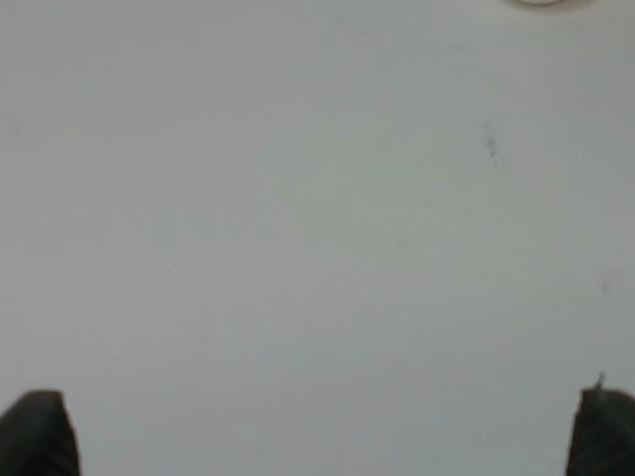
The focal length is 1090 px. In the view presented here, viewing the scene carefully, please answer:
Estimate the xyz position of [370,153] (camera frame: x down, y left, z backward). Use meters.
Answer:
(-0.028, -0.018, -0.368)

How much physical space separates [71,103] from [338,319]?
0.147 metres

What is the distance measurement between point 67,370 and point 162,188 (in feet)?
0.255

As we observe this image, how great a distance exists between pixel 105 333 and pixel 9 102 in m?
0.127

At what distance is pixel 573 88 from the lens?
0.384 m

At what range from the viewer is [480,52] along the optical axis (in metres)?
0.404

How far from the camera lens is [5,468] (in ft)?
0.316

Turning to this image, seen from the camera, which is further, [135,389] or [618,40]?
[618,40]

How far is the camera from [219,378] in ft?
0.994

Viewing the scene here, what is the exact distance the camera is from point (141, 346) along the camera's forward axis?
0.313m

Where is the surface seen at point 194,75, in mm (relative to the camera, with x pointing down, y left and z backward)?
(-61, 46, -407)

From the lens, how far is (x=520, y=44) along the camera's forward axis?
0.405 m

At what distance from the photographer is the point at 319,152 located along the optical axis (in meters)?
0.369

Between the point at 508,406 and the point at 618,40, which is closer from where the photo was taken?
the point at 508,406

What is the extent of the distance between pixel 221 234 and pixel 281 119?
0.195ft

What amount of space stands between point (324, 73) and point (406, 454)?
0.168 meters

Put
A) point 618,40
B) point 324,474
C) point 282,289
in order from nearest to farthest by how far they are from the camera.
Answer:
point 324,474
point 282,289
point 618,40

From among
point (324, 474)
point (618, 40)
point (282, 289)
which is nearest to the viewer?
point (324, 474)

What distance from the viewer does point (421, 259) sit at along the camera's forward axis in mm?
331

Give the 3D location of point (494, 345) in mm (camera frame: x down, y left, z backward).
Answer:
(30, -49, -306)

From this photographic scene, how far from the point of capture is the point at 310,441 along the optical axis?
0.939 ft

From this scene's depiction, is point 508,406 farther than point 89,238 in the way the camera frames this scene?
No
